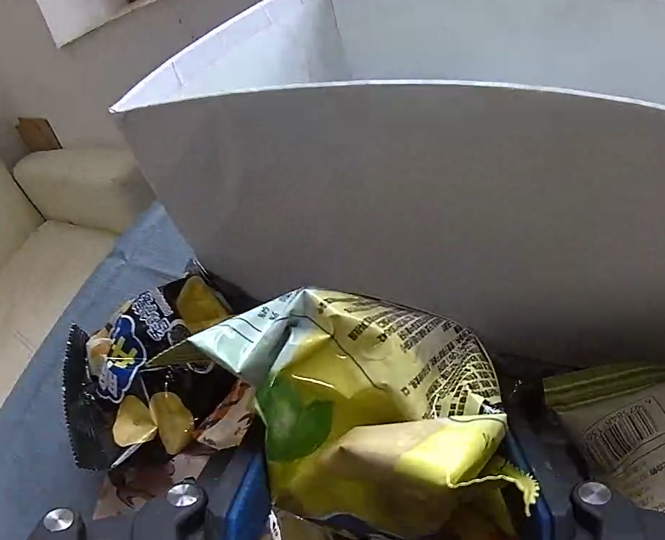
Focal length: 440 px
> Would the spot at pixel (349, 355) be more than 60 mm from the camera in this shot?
yes
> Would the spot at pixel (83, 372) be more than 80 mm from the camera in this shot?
yes
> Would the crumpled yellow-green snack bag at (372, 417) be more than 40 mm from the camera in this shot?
yes
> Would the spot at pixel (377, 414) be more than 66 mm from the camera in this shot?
yes
